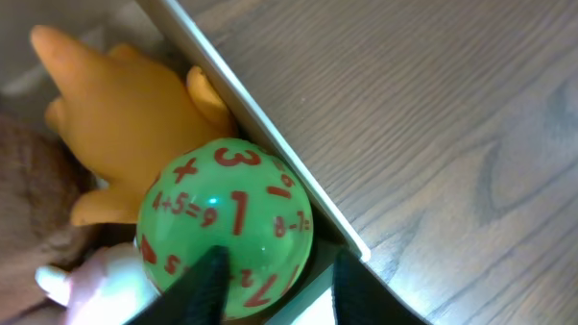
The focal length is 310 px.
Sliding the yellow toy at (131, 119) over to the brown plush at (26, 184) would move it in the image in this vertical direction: down.
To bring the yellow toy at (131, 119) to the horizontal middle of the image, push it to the right.
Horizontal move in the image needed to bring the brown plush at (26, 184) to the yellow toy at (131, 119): right.
